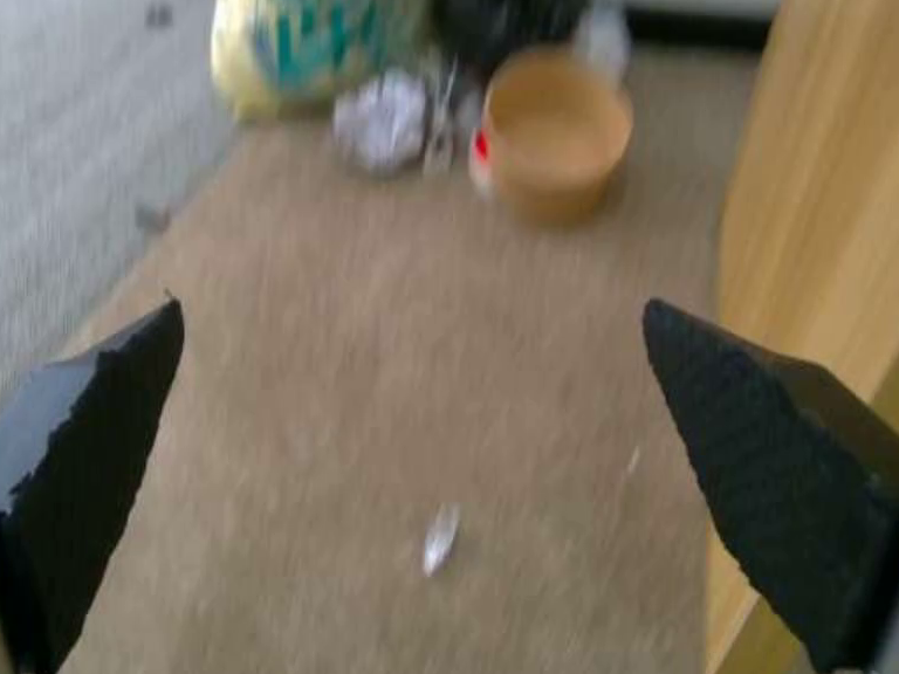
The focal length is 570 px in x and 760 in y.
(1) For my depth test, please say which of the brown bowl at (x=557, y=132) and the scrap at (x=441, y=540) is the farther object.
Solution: That would be the brown bowl.
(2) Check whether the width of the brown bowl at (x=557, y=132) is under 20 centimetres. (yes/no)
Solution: Yes.
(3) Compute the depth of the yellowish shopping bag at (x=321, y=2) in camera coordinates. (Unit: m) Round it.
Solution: 0.66 metres, roughly.
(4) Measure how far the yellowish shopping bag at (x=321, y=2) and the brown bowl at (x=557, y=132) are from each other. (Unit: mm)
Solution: Around 294 millimetres.
